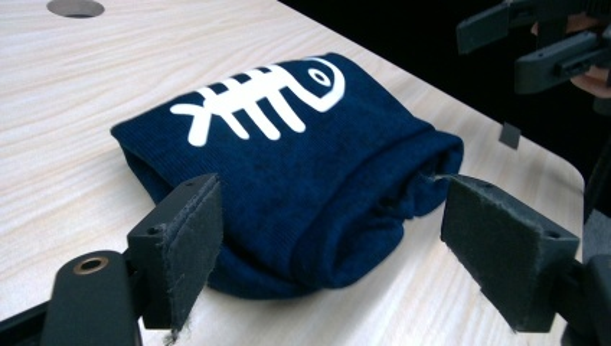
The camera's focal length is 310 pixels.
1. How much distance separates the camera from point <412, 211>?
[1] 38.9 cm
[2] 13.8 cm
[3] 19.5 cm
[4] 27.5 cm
[3] 19.5 cm
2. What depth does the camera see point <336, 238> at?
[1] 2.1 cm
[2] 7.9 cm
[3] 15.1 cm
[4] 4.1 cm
[3] 15.1 cm
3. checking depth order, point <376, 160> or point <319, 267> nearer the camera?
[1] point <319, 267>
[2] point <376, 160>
[1] point <319, 267>
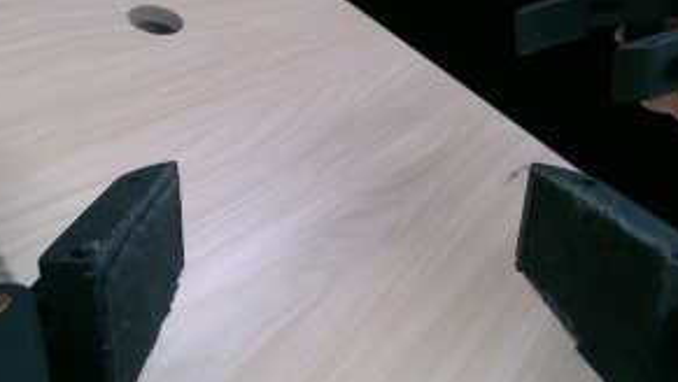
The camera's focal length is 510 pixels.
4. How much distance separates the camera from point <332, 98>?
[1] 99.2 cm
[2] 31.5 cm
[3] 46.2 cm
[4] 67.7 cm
[3] 46.2 cm
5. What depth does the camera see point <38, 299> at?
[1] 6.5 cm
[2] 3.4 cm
[1] 6.5 cm
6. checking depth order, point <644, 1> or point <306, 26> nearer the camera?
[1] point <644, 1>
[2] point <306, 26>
[1] point <644, 1>
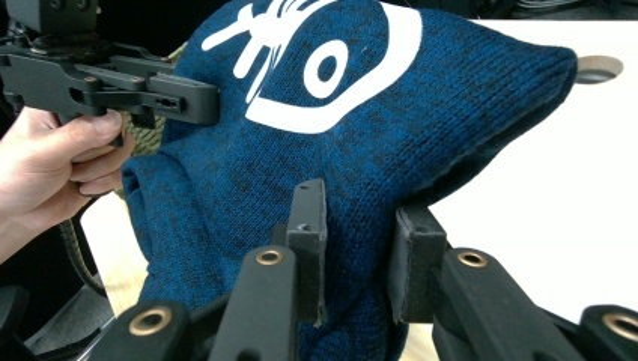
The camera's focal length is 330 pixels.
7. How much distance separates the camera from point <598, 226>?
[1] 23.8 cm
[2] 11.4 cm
[1] 23.8 cm
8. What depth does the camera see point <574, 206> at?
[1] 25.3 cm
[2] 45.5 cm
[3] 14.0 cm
[1] 25.3 cm
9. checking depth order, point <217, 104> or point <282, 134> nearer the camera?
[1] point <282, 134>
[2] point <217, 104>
[1] point <282, 134>
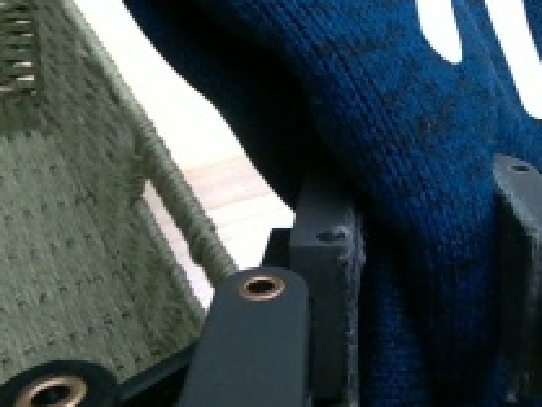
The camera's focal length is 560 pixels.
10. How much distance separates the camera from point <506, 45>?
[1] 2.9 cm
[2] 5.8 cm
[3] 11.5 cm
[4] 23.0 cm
[3] 11.5 cm
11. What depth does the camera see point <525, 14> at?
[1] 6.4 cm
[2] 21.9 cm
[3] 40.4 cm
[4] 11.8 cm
[4] 11.8 cm
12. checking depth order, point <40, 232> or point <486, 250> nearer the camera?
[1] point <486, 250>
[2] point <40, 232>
[1] point <486, 250>
